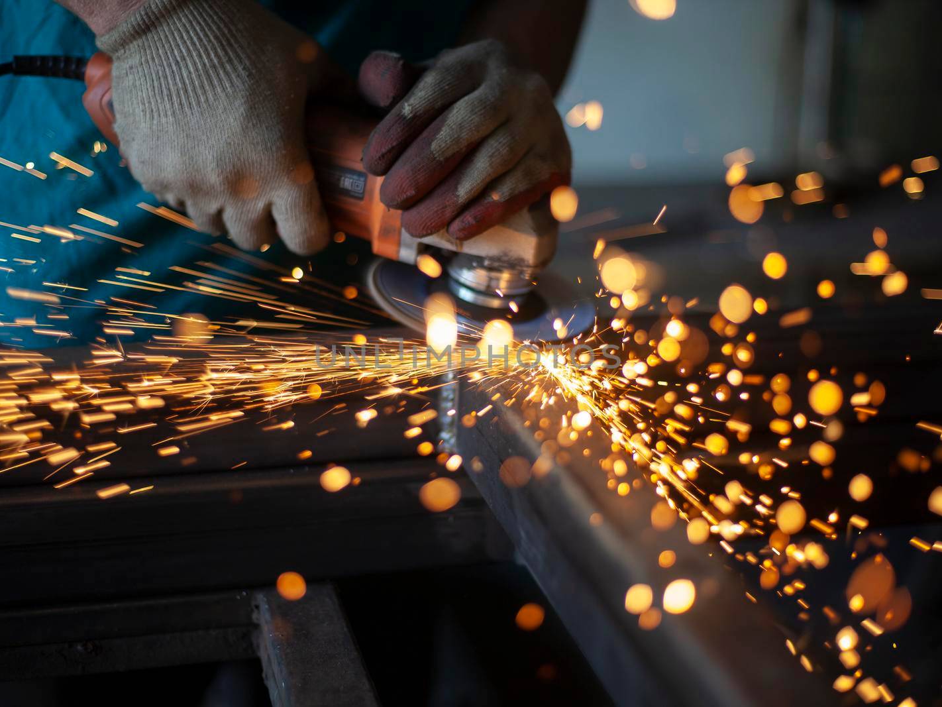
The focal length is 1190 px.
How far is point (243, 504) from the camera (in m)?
0.57
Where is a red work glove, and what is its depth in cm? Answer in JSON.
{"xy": [463, 139], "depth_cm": 58.0}
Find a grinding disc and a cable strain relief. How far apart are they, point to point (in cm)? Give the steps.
Grinding disc: at (473, 318), depth ≈ 64.5 cm
Cable strain relief: at (50, 65), depth ≈ 64.4 cm
Gap across the image ≈ 26.6 cm
Depth gap = 64.5 - 64.4 = 0.1 cm
Distance = √(gap across the image² + depth gap²) = √(26.6² + 0.1²) = 26.6 cm
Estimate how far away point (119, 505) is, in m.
0.55
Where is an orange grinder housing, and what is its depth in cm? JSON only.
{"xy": [379, 224], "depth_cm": 63.1}
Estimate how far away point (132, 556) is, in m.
0.56
